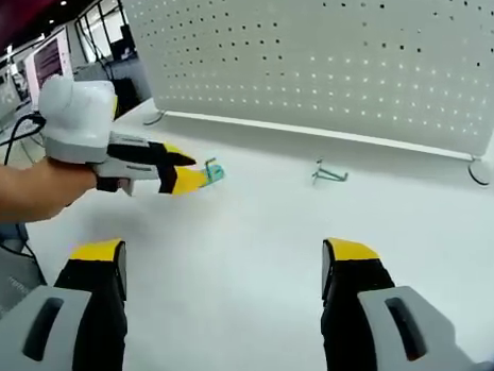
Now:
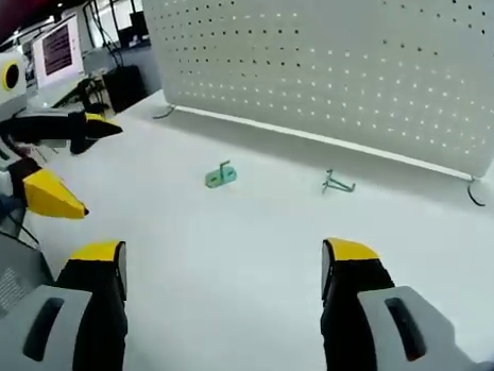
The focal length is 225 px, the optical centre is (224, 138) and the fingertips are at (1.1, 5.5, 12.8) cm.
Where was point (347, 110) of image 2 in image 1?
[335, 98]
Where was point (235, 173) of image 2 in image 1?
[222, 171]
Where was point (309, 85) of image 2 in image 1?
[293, 77]
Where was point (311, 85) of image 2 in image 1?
[295, 77]
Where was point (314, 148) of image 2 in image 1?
[304, 141]
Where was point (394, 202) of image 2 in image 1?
[391, 188]
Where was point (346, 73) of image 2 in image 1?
[330, 61]
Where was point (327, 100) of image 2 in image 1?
[313, 90]
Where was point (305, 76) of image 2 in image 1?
[288, 68]
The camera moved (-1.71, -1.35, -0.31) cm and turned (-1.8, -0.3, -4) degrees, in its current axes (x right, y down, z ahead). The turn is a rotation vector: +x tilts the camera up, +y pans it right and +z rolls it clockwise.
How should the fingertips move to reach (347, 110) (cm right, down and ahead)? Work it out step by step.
Same point in image 1: (335, 98)
Lens distortion: too large to triangulate
Depth ≈ 30.1 cm
Right of the camera ≈ 18.6 cm
Down from the camera ≈ -4.3 cm
Offset = (right, down, depth) - fingertips = (18.6, -4.3, 30.1) - (1.1, 5.5, 12.8) = (17.5, -9.8, 17.3) cm
Is that point where the fingertips would close? no
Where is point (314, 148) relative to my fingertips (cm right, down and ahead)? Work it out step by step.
Same point in image 1: (304, 141)
Lens distortion: small
Without the rotation = (304, 141) rotated by (1.8, 0.3, 4) degrees = (305, 140)
Shift in x = 305 - 314 = -9 px, too small to triangulate
Depth ≈ 34.5 cm
Right of the camera ≈ 14.7 cm
Down from the camera ≈ 1.6 cm
Offset = (right, down, depth) - fingertips = (14.7, 1.6, 34.5) - (1.1, 5.5, 12.8) = (13.6, -3.9, 21.7) cm
Is that point where the fingertips would close? no
